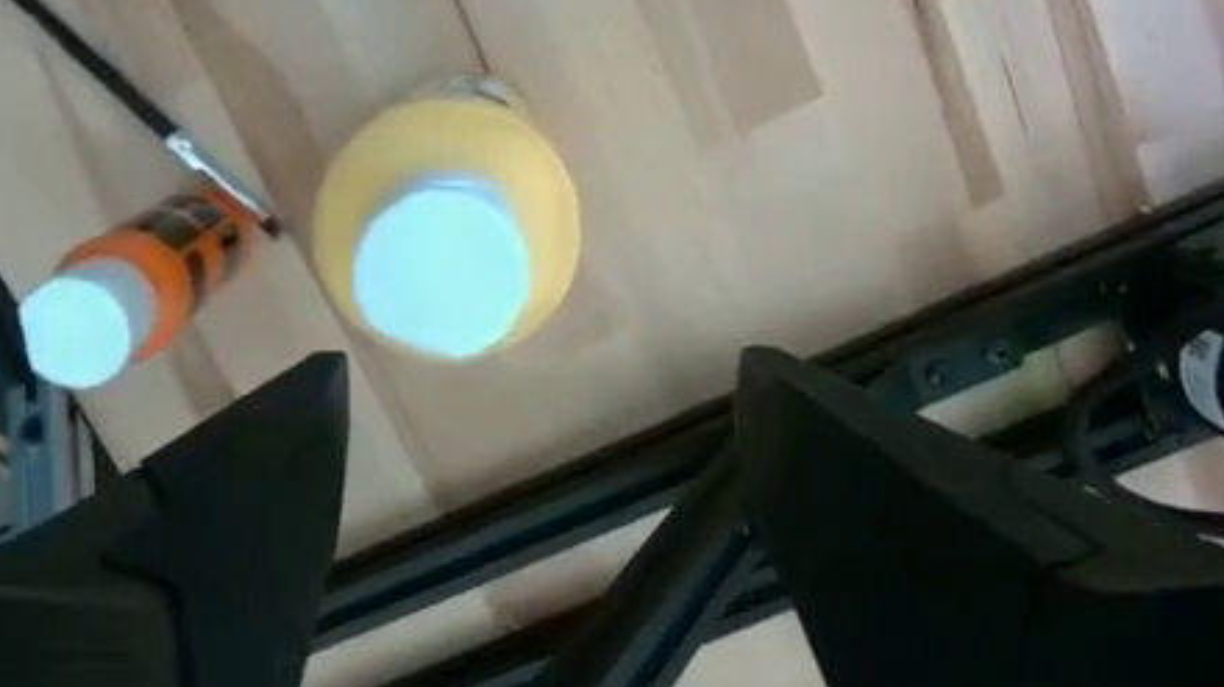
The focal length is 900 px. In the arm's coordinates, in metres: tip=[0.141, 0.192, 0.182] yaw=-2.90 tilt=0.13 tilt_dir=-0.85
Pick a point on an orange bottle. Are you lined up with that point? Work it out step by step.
Orange bottle: pixel (104, 315)
Where the gripper would land: (557, 275)
Error right in the image ≈ -0.103 m
Error up in the image ≈ -0.023 m
Image right, in the arm's axes = (cos(yaw), sin(yaw)) = (cos(-2.90), sin(-2.90)) = (-0.971, -0.239)
Image up, in the arm's axes = (-sin(yaw), cos(yaw)) = (0.239, -0.971)
Move = error right × image right + error up × image up = -0.103 × (-0.971, -0.239) + (-0.023) × (0.239, -0.971) = (0.095, 0.047) m
New position = tip + move = (0.141, 0.192) + (0.095, 0.047) = (0.236, 0.239) m
Length of the move = √(0.095² + 0.047²) = 0.106 m
Lined up (within 0.02 m)? 0.106 ≥ 0.02, so no
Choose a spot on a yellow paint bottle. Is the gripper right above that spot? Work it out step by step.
Yellow paint bottle: pixel (443, 229)
Where the gripper would land: (557, 275)
Error right in the image ≈ -0.018 m
Error up in the image ≈ 0.013 m
Image right, in the arm's axes = (cos(yaw), sin(yaw)) = (cos(-2.90), sin(-2.90)) = (-0.971, -0.239)
Image up, in the arm's axes = (-sin(yaw), cos(yaw)) = (0.239, -0.971)
Move = error right × image right + error up × image up = -0.018 × (-0.971, -0.239) + 0.013 × (0.239, -0.971) = (0.021, -0.008) m
New position = tip + move = (0.141, 0.192) + (0.021, -0.008) = (0.162, 0.184) m
Length of the move = √(0.021² + (-0.008)²) = 0.022 m
Lined up (within 0.02 m)? 0.022 ≥ 0.02, so no
